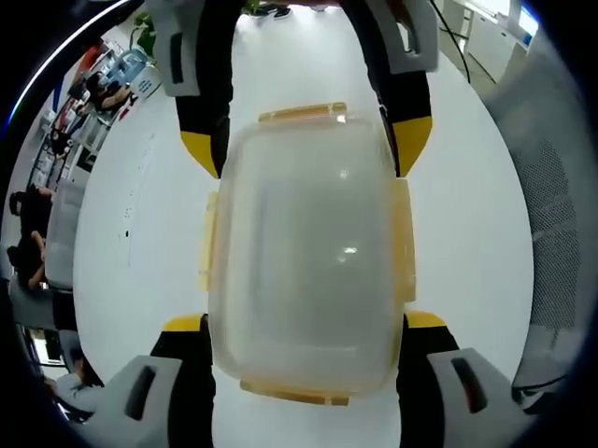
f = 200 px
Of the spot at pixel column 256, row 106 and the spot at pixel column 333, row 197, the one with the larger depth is the spot at pixel column 256, row 106.
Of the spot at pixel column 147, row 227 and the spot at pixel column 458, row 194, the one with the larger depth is the spot at pixel column 147, row 227.
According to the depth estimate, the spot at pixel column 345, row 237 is 14.3 cm from the camera.
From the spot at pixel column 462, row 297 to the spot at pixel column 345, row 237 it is 12.9 cm.
